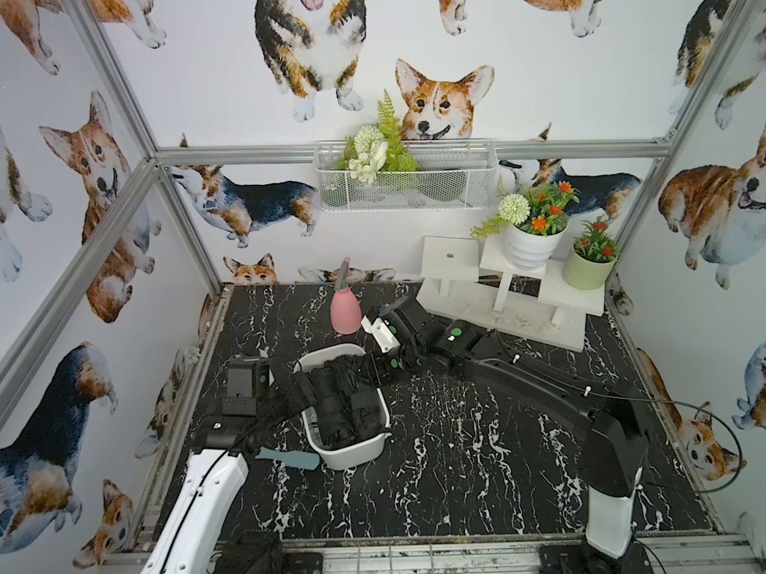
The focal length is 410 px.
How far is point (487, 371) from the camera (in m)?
0.56
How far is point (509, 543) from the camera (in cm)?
80.0
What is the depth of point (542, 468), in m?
0.88
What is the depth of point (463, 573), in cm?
76.2
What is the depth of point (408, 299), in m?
0.64
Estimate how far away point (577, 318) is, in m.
1.13
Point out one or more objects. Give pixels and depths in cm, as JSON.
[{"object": "green pot red flowers", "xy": [588, 262], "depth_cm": 94.2}]
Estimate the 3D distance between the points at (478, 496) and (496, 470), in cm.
7.0
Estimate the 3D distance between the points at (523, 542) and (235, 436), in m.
0.60
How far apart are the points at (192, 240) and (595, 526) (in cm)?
111.7
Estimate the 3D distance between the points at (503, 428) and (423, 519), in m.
0.27
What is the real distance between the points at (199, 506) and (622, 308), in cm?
119.2
